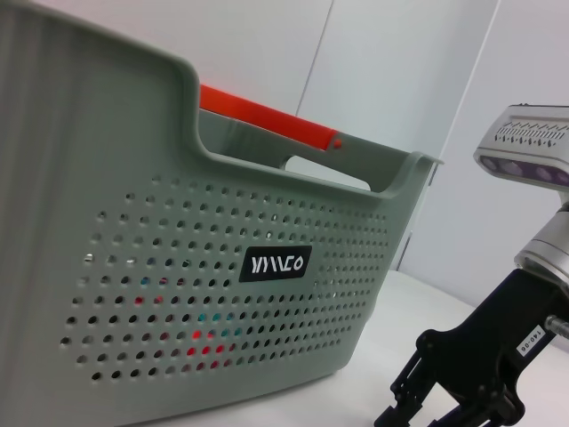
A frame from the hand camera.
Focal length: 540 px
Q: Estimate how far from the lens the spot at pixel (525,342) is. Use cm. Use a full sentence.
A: The depth of the spot at pixel (525,342) is 32.4 centimetres.
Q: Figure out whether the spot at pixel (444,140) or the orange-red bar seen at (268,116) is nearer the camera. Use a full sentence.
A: In the depth comparison of the orange-red bar seen at (268,116) and the spot at pixel (444,140), the closer one is the orange-red bar seen at (268,116).
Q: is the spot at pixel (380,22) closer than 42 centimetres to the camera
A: no
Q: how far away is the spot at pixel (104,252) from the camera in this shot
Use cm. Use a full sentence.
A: Seen from the camera, the spot at pixel (104,252) lies at a depth of 24.2 centimetres.
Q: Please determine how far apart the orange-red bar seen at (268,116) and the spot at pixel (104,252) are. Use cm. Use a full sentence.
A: Measured in 3D, the distance from the orange-red bar seen at (268,116) to the spot at pixel (104,252) is 35.5 centimetres.
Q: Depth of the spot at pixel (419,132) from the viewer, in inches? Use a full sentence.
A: The depth of the spot at pixel (419,132) is 34.0 inches.
